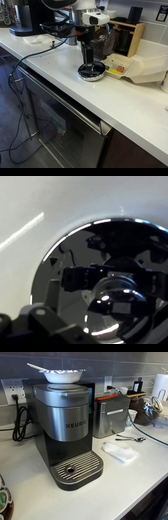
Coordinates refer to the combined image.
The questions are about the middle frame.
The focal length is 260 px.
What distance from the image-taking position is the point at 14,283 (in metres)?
0.216

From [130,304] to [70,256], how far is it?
57 millimetres

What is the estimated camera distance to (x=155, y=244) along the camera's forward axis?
189 mm

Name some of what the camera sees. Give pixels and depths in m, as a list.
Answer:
- domed knob (117, 297): 0.185 m
- silver lid (71, 245): 0.194 m

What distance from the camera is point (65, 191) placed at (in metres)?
0.182

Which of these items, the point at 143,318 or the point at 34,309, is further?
the point at 143,318

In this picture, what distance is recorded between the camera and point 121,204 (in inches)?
7.33

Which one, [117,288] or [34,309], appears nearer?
[34,309]

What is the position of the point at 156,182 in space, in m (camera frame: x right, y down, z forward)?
(0.049, -0.053, 0.180)

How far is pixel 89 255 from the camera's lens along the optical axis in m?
0.195

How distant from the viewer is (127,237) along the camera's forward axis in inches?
7.43

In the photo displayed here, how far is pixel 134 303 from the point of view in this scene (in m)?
0.186

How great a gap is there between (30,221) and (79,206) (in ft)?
0.127

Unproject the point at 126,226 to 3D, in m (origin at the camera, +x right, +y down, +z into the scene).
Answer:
(0.030, -0.024, 0.186)

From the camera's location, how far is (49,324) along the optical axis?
4.24 inches

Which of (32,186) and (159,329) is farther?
(159,329)

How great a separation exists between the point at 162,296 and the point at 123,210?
0.227 feet

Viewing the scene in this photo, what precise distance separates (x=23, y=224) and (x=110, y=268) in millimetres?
73
